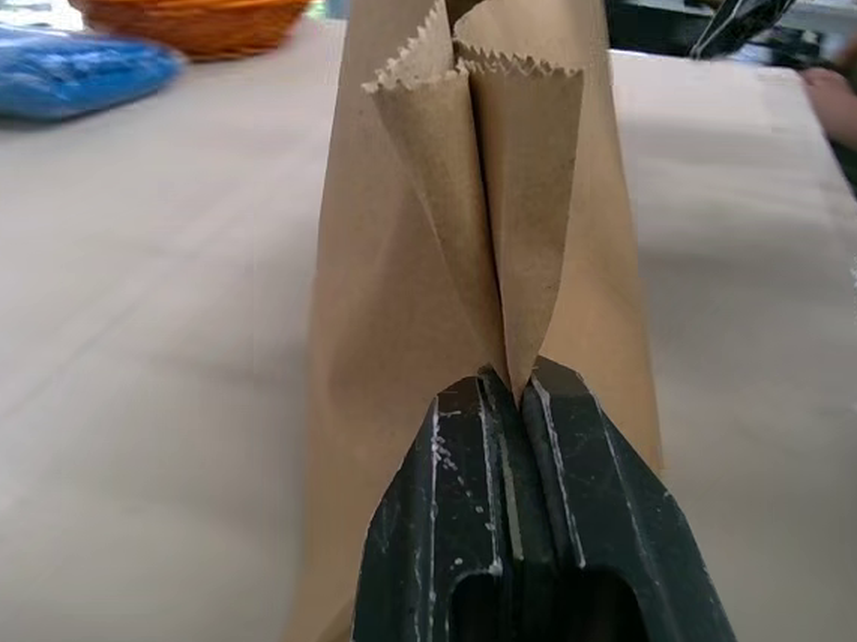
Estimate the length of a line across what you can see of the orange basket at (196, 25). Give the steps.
Actual size ~ 18.1 cm
Edges: (90, 25), (290, 25)
Apparent size = 290 - 90 = 200 px
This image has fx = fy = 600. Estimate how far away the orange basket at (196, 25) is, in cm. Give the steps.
Depth = focal length * actual size / apparent size = 600 * 18.1 / 200 = 54.3 cm
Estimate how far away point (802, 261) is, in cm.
33.5
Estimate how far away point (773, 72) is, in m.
0.625
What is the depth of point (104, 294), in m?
0.281
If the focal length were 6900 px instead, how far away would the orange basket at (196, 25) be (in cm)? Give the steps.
Depth = focal length * actual size / apparent size = 6900 * 18.1 / 200 = 624.5 cm
